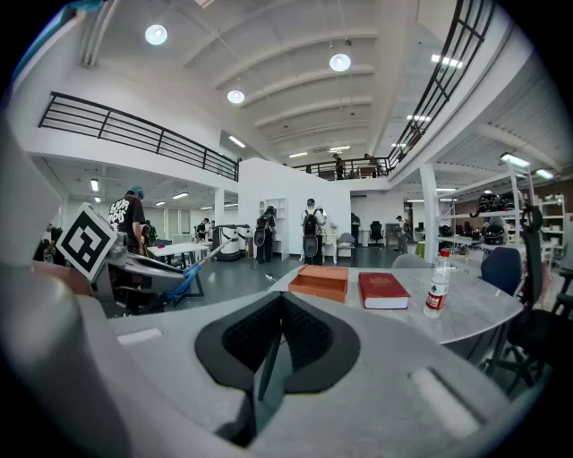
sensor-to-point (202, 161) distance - 12.3 feet.
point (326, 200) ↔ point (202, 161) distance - 13.4 feet.
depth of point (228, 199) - 17.5 feet.
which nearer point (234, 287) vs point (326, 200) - Point (234, 287).
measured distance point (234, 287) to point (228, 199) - 13.7 feet.
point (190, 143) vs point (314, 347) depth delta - 10.5 feet.
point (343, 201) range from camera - 11.9 feet.
